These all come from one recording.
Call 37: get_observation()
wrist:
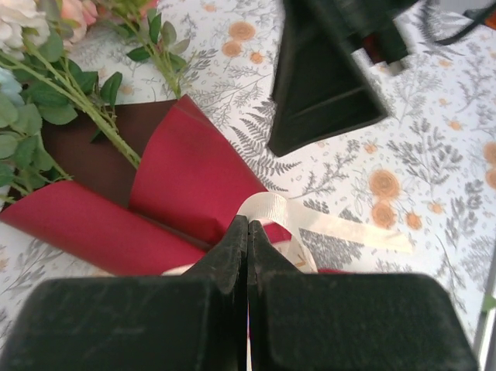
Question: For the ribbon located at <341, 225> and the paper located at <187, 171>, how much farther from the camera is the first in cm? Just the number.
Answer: 5.8

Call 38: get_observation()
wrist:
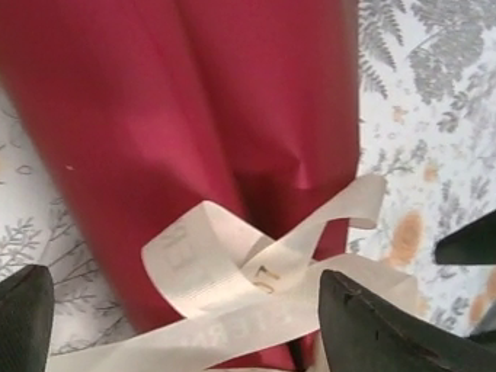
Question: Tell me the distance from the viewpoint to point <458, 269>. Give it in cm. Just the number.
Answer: 50.6

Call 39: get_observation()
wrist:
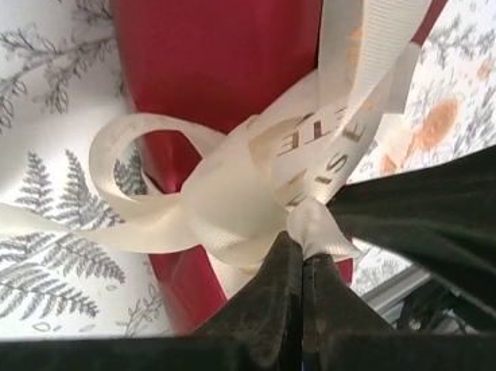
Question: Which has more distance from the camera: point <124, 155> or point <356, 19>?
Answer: point <124, 155>

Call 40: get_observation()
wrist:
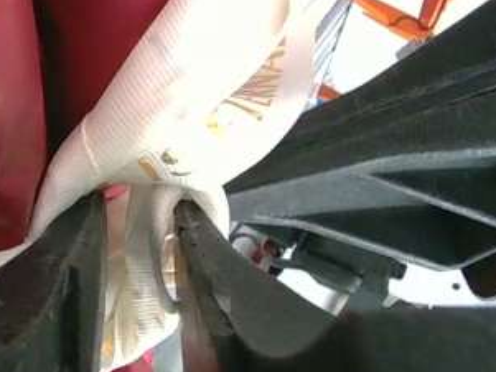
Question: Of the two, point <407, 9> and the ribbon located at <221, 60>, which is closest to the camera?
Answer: ribbon located at <221, 60>

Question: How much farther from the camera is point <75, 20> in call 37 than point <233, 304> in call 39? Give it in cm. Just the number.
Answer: 30.2

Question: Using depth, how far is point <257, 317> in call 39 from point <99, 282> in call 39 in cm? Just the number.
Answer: 16.8

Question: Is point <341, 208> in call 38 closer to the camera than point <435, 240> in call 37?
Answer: Yes.

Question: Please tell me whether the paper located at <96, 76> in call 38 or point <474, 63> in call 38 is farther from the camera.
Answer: point <474, 63> in call 38

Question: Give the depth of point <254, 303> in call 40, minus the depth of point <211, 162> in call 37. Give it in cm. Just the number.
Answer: -22.0

